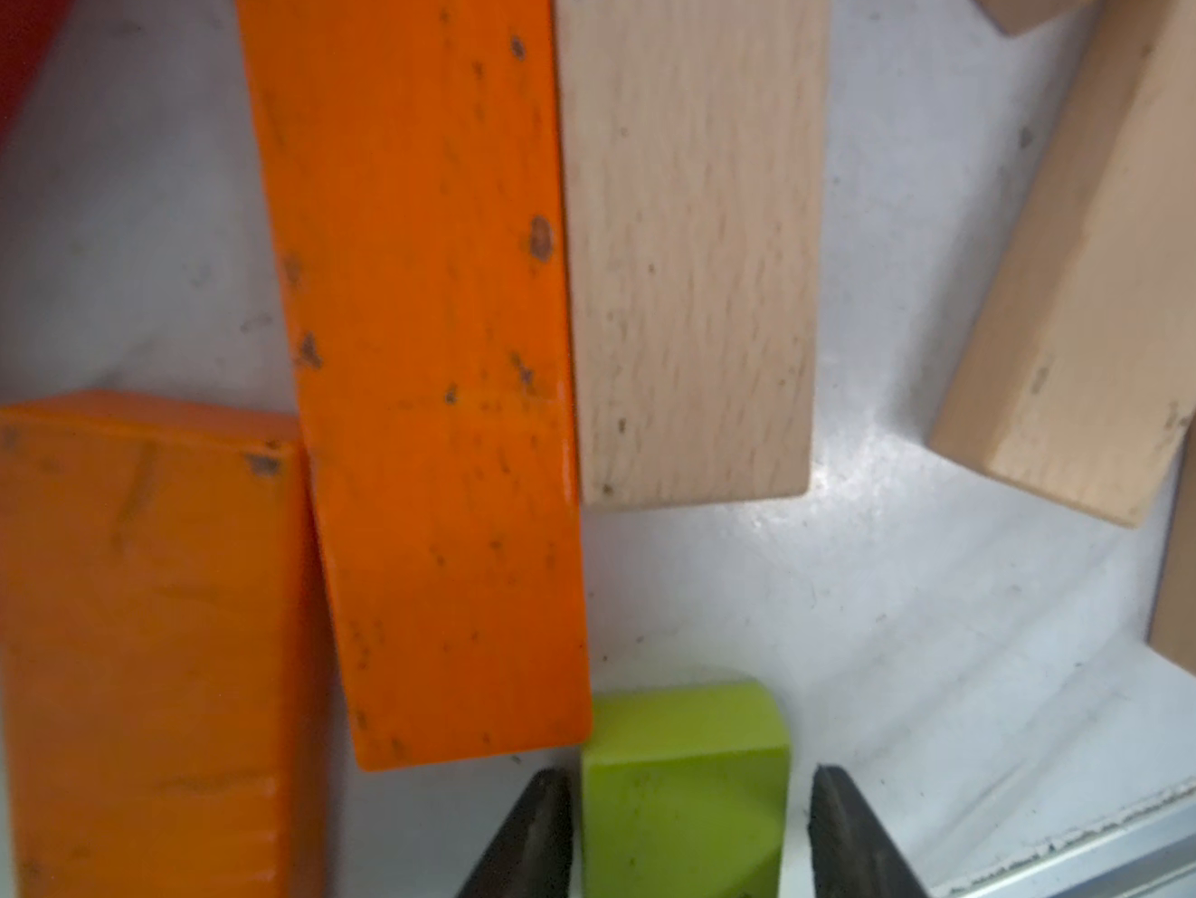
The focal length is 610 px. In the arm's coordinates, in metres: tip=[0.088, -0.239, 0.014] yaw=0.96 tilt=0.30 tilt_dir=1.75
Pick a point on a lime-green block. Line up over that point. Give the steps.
Lime-green block: pixel (682, 852)
Going straight down, the gripper lands at: (674, 794)
Gap right in the image ≈ -0.002 m
Gap up in the image ≈ 0.005 m, after correcting for the viewing angle (in raw pixels, the point is below the landing spot)
Image right, in the arm's axes = (cos(yaw), sin(yaw)) = (cos(0.96), sin(0.96)) = (0.574, 0.819)
Image up, in the arm's axes = (-sin(yaw), cos(yaw)) = (-0.819, 0.574)
Move = gap right × image right + gap up × image up = -0.002 × (0.574, 0.819) + 0.005 × (-0.819, 0.574) = (-0.005, 0.001) m
Target = tip + move = (0.088, -0.239) + (-0.005, 0.001) = (0.083, -0.238) m
Length of the move = √((-0.005)² + 0.001²) = 0.005 m
Lined up before the move (within 0.02 m)? 0.005 < 0.02, so yes
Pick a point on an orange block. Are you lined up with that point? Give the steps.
Orange block: pixel (433, 325)
Going straight down, the gripper lands at: (674, 794)
Gap right in the image ≈ -0.027 m
Gap up in the image ≈ 0.069 m
Image right, in the arm's axes = (cos(yaw), sin(yaw)) = (cos(0.96), sin(0.96)) = (0.574, 0.819)
Image up, in the arm's axes = (-sin(yaw), cos(yaw)) = (-0.819, 0.574)
Move = gap right × image right + gap up × image up = -0.027 × (0.574, 0.819) + 0.069 × (-0.819, 0.574) = (-0.072, 0.017) m
Target = tip + move = (0.088, -0.239) + (-0.072, 0.017) = (0.016, -0.222) m
Length of the move = √((-0.072)² + 0.017²) = 0.074 m
Lined up (within 0.02 m)? 0.074 ≥ 0.02, so no
